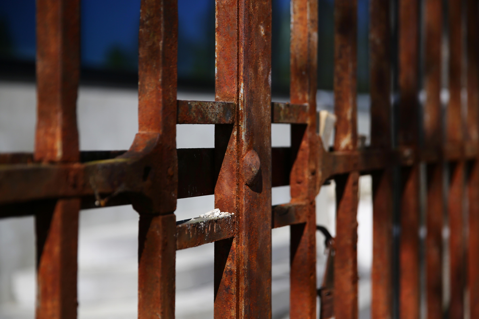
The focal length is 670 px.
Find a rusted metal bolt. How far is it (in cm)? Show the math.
Position in the image: (250, 167)
Edge pixels: (247, 185), (253, 149)
Size in the image = √((253 - 247)² + (185 - 149)²) = 36 px
Physical size ≈ 2.6 cm
Distance = focal length × physical size / size in the image = 670 × 2.6 / 36 = 48.4 cm
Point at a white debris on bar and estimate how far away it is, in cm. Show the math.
Position in the image: (216, 214)
Edge pixels: (199, 215), (233, 213)
Size in the image = √((233 - 199)² + (215 - 213)²) = 34 px
Physical size ≈ 2.5 cm
Distance = focal length × physical size / size in the image = 670 × 2.5 / 34 = 49.3 cm
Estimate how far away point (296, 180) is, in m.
0.577
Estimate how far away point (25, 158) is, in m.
0.383
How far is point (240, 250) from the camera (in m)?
0.494
